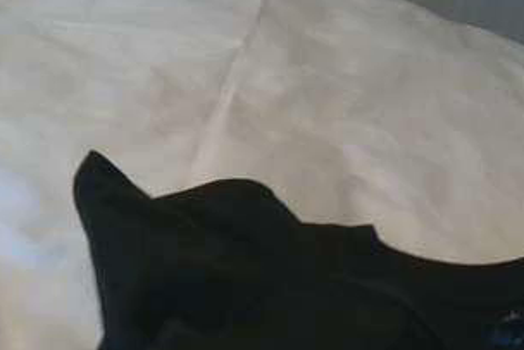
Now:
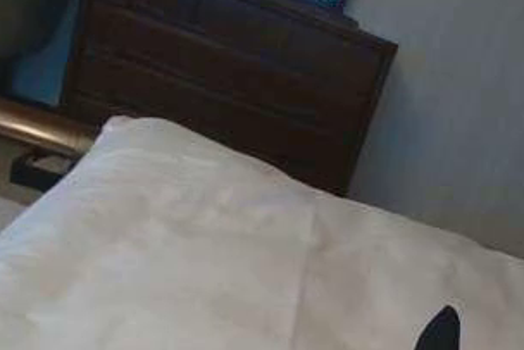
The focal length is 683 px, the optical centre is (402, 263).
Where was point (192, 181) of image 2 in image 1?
out of view
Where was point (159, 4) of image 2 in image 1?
out of view
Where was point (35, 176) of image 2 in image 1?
hidden
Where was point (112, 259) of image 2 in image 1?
out of view
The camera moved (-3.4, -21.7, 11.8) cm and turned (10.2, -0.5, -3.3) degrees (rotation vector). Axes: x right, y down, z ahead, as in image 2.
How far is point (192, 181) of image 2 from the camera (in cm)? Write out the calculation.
Match in image 1: out of view, so can't triangulate
Estimated depth ≈ 100.9 cm
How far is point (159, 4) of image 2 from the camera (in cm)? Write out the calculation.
Match in image 1: out of view, so can't triangulate
Estimated depth ≈ 246.5 cm
